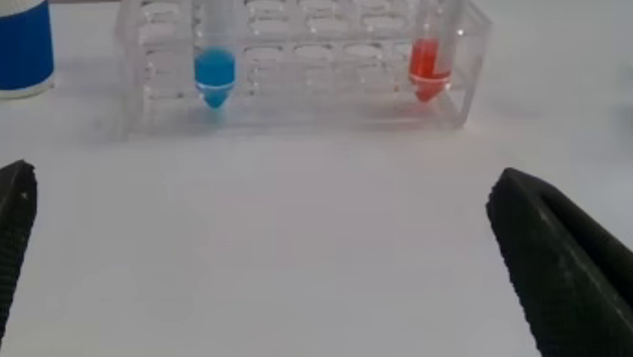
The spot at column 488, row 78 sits 19.8 inches from the camera.
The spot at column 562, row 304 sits 4.0 inches from the camera.
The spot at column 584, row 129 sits 17.8 inches from the camera.
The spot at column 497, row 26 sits 22.9 inches from the camera.
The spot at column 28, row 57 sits 16.4 inches from the camera.
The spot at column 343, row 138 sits 16.4 inches from the camera.
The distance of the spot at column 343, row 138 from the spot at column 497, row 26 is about 9.5 inches.
